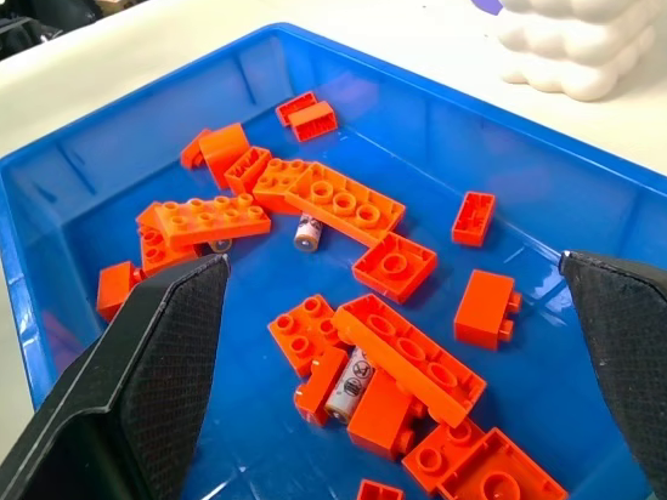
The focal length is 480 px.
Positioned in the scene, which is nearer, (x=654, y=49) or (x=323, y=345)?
(x=323, y=345)

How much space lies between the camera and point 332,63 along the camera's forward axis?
0.31 m

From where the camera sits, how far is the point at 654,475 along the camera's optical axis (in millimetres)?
74

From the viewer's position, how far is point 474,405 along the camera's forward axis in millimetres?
186

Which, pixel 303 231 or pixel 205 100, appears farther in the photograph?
pixel 205 100

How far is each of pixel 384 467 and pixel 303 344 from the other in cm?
6.2

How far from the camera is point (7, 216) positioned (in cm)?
25.6

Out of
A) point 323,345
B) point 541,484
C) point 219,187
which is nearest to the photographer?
point 541,484

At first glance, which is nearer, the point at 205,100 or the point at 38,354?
the point at 38,354

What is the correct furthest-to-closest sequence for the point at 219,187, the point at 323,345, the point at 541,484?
the point at 219,187
the point at 323,345
the point at 541,484

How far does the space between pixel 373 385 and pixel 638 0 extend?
0.873 feet

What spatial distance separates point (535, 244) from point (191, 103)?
25.8cm

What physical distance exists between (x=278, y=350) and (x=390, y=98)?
0.513 ft

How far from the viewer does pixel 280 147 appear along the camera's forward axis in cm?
34.4

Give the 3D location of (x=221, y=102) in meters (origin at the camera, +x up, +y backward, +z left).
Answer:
(0.114, -0.366, 0.086)

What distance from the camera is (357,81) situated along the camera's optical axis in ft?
0.98

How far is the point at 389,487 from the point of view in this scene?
0.550ft

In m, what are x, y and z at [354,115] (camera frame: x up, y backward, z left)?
(0.091, -0.325, -0.014)

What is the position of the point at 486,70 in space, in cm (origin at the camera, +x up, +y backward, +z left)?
(13.4, -35.6, -11.4)

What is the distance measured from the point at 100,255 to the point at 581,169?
0.28 meters

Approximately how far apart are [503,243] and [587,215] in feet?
0.14

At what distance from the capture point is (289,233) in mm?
277

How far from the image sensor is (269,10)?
0.57 metres
